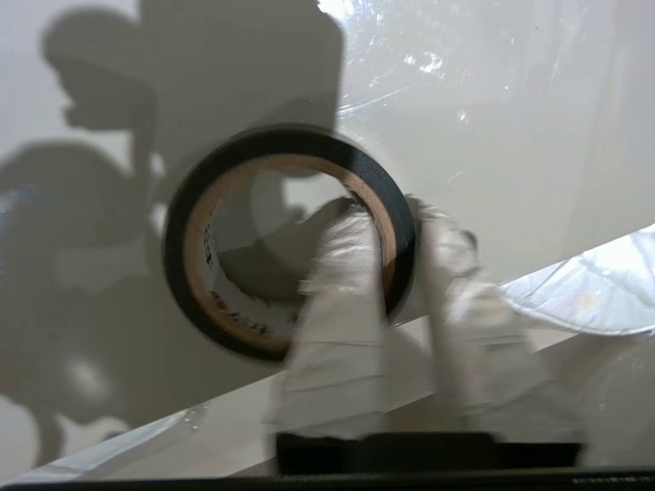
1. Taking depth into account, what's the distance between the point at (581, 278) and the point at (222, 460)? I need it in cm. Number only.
34.7
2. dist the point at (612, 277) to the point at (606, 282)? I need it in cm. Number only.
0.6
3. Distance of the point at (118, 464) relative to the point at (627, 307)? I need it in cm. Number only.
43.8
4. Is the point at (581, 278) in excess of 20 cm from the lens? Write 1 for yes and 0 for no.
1
